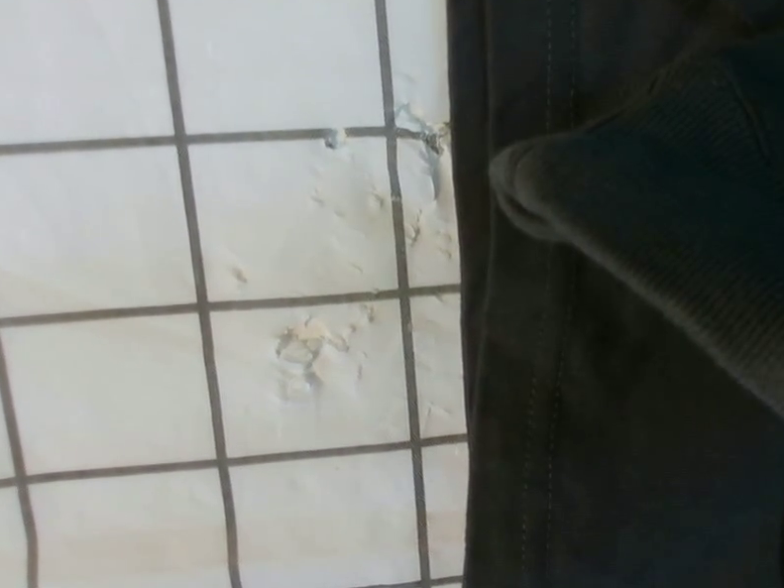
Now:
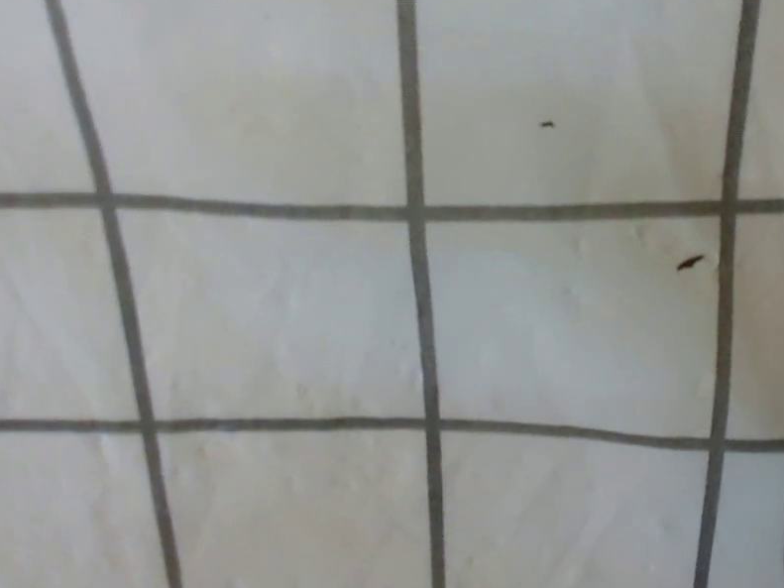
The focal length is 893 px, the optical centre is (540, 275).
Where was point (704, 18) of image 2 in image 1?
out of view
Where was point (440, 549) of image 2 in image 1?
out of view
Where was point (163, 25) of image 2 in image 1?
out of view
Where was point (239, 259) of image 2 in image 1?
out of view
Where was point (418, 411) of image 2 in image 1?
out of view
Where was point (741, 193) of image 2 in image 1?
out of view
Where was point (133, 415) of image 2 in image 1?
out of view
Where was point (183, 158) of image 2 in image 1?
out of view
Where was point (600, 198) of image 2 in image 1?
out of view
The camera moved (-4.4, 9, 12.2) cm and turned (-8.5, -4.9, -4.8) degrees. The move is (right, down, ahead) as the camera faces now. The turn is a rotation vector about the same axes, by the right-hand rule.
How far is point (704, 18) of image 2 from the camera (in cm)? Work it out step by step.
Match in image 1: out of view, so can't triangulate
Estimated depth ≈ 12.8 cm
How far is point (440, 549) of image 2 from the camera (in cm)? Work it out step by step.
Match in image 1: out of view, so can't triangulate
Estimated depth ≈ 16.1 cm
